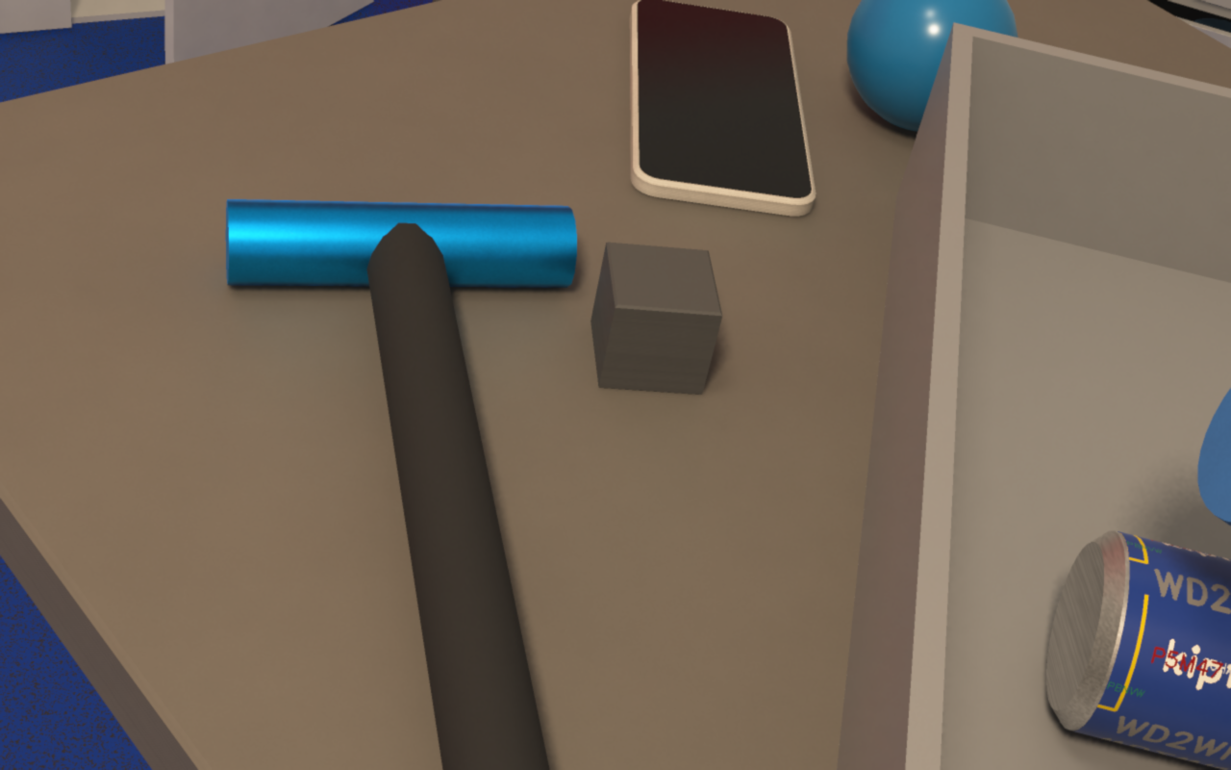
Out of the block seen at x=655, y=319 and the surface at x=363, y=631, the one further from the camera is the block seen at x=655, y=319.
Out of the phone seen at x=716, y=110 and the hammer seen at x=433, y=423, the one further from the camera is the phone.
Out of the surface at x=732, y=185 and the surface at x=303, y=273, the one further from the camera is the surface at x=732, y=185.
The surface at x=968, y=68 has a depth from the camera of 572 mm.
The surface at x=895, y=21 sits 643 mm from the camera.
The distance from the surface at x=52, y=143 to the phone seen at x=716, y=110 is 245 mm.
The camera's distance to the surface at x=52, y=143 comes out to 581 mm.
